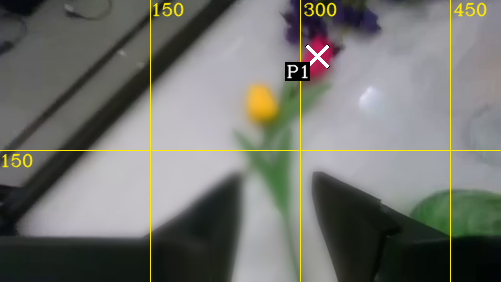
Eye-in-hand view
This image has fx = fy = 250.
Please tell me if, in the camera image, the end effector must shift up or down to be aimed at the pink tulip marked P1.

Up.

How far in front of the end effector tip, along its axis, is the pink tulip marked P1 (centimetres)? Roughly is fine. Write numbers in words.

Twenty-one centimetres.

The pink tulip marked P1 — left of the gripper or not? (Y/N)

N.

